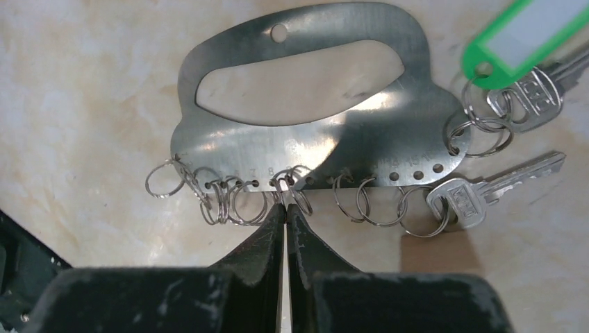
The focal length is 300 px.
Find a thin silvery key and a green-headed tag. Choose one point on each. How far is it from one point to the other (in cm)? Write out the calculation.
Thin silvery key: at (538, 90), depth ≈ 11.2 cm
Green-headed tag: at (536, 23), depth ≈ 10.5 cm
Gap in the image plane ≈ 2.3 cm
Depth gap = 11.2 − 10.5 = 0.7 cm
Straight-line distance = √(gap in the image plane² + depth gap²) = √(2.3² + 0.7²) = 2.4 cm
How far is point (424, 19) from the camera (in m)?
0.12
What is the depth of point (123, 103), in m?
0.17
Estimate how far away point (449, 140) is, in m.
0.13
